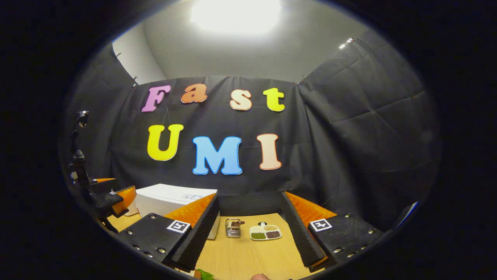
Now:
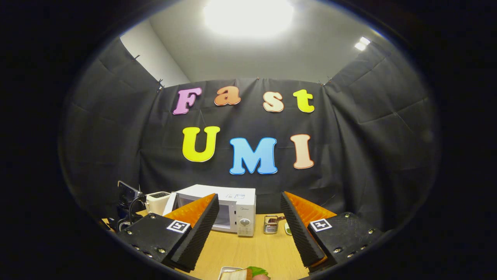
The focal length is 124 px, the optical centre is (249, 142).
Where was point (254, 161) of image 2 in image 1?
[217, 160]
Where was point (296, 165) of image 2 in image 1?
[262, 165]
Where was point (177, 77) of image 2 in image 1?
[154, 75]
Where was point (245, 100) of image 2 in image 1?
[212, 98]
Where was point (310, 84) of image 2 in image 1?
[282, 82]
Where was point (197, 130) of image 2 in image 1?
[162, 127]
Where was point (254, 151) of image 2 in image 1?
[217, 150]
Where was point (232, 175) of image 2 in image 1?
[195, 175]
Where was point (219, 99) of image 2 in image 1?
[186, 96]
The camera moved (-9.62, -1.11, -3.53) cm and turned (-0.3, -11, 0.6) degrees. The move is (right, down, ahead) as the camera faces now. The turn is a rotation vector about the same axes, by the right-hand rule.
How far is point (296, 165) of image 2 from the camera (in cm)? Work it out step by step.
Same point in image 1: (262, 165)
Lens distortion: small
With the camera's turn undone = (262, 165) rotated by (0.3, 11, -0.6) degrees = (287, 165)
Parallax in x = 287 - 296 = -9 px, too small to triangulate
Estimated depth ≈ 87.9 cm
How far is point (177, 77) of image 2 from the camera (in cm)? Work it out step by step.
Same point in image 1: (154, 75)
Lens distortion: too large to triangulate
Estimated depth ≈ 195.7 cm
